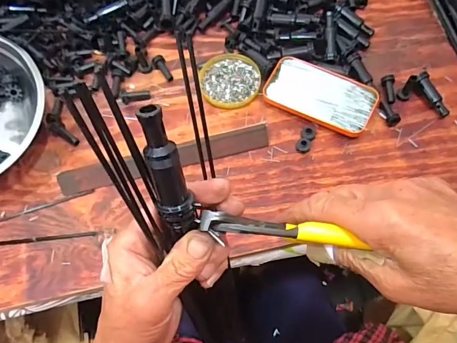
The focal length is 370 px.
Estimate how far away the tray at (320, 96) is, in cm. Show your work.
Edges: (269, 75), (371, 118)
Physical size ≈ 14.8 cm
Size in pixels = √((371 - 269)² + (118 - 75)²) = 111 px
Depth = focal length × physical size / size in pixels = 370 × 14.8 / 111 = 49.3 cm
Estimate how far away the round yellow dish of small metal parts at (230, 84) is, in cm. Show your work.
Edges: (199, 81), (261, 81)
Physical size ≈ 8.6 cm
Size in pixels = 261 - 199 = 62 px
Depth = focal length × physical size / size in pixels = 370 × 8.6 / 62 = 51.3 cm
